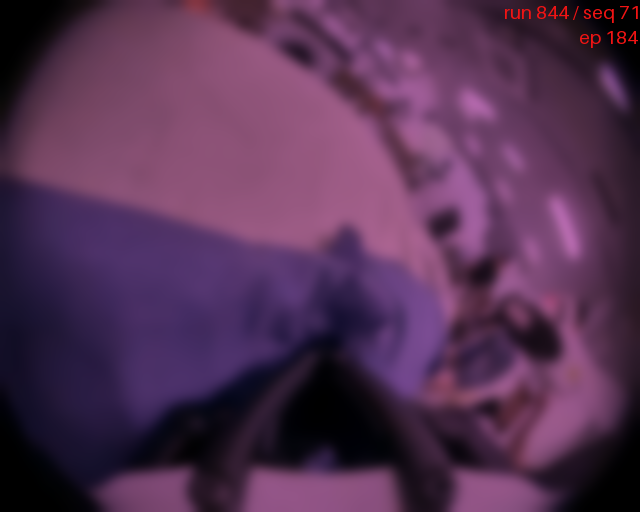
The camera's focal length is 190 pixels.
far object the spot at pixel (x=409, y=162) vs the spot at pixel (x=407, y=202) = the spot at pixel (x=409, y=162)
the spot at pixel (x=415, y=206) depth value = 0.65 m
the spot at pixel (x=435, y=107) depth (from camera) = 4.47 m
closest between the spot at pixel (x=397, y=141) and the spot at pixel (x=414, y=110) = the spot at pixel (x=397, y=141)
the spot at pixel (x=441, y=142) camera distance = 3.79 m
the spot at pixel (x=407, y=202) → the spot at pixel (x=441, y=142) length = 5.12 m
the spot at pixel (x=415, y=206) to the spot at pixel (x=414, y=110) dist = 6.94 m
